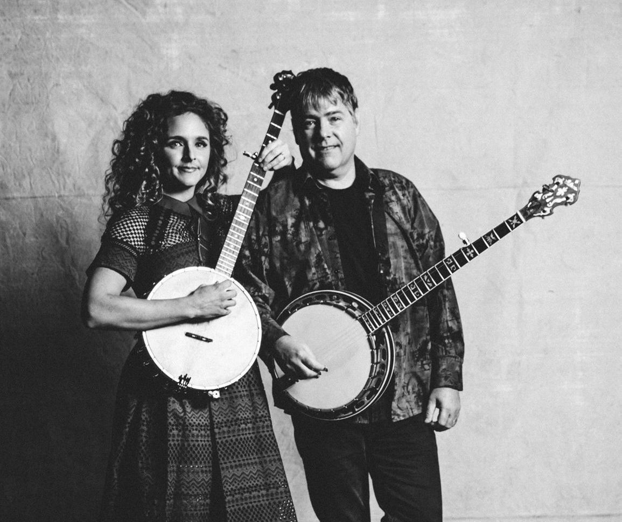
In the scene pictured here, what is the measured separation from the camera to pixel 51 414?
11.2ft

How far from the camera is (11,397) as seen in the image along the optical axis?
3.40m

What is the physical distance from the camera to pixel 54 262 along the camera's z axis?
3369 mm

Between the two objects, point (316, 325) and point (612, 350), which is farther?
point (612, 350)

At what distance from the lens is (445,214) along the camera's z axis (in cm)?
330

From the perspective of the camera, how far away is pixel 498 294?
3.32 m

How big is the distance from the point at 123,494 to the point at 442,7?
257 cm

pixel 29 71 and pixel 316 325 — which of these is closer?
pixel 316 325

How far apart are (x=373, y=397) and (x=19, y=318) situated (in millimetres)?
2052

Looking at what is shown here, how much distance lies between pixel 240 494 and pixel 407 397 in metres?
0.59

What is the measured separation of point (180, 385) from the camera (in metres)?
1.95

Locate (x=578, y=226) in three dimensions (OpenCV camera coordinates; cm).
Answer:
(129, -17, 331)

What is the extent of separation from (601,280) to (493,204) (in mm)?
642

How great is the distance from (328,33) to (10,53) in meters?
1.55

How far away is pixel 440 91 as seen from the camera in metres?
3.29

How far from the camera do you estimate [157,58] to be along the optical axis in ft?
10.8

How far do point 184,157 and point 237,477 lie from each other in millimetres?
997

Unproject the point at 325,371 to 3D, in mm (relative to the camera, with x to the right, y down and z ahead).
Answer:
(44, 348, 2164)

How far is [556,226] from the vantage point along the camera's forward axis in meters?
3.31

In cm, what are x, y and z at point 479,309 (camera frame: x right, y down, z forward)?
(82, 24, 332)
